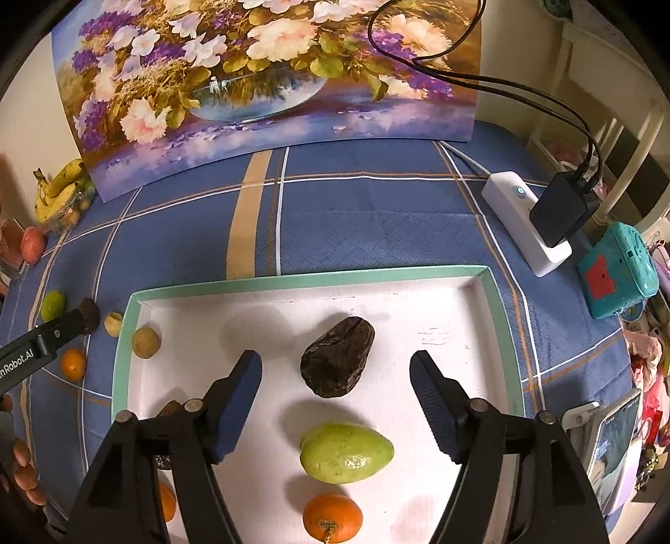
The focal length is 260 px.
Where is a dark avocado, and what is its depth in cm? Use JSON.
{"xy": [338, 356], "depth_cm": 14.1}
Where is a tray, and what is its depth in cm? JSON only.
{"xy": [310, 279], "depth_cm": 17.1}
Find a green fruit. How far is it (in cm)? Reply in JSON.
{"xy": [347, 452], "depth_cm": 11.3}
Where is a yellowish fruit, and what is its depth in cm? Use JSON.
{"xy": [146, 342], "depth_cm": 16.1}
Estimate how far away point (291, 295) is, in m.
0.184
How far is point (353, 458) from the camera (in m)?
0.112
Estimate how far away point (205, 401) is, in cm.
7.2
